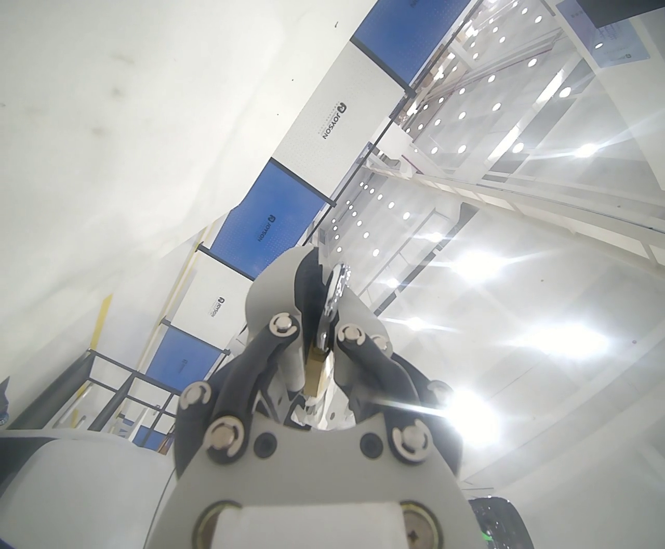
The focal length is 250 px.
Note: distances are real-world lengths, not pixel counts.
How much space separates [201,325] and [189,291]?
0.623m

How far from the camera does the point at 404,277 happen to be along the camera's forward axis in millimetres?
7002

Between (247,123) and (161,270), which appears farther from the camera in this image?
(161,270)

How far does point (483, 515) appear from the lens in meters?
0.488

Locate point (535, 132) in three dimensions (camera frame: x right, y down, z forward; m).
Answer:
(4.554, -3.039, 4.966)

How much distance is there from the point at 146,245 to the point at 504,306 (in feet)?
18.601

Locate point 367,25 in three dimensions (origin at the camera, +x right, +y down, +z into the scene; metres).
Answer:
(0.434, -2.410, 2.259)

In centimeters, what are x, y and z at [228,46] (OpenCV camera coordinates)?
(-5.9, -14.2, 14.6)

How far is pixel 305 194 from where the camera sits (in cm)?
300.3

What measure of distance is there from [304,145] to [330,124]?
349mm

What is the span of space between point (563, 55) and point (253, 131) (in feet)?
25.488

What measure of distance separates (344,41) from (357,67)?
255.2 cm

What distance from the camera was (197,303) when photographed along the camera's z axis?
3764mm

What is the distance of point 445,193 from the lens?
23.070 ft

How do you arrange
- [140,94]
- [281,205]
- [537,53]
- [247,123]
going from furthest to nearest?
1. [537,53]
2. [281,205]
3. [247,123]
4. [140,94]

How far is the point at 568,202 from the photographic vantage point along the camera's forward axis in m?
3.981

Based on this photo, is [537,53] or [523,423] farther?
[537,53]

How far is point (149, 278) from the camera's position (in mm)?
2397

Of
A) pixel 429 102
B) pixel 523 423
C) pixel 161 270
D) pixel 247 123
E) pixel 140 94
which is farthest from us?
pixel 429 102

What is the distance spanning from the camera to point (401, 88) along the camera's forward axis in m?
2.466

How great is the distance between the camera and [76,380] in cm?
181.6

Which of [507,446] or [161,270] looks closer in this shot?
[161,270]

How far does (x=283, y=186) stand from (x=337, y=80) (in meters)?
1.226
